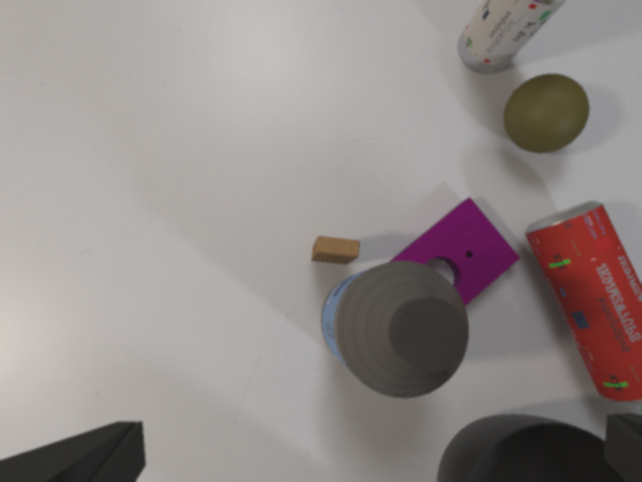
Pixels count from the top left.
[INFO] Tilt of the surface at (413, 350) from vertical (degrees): 90
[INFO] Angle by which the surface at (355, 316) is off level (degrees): 53
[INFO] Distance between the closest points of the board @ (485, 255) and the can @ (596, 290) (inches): 0.4
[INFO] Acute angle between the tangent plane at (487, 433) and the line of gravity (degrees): 6
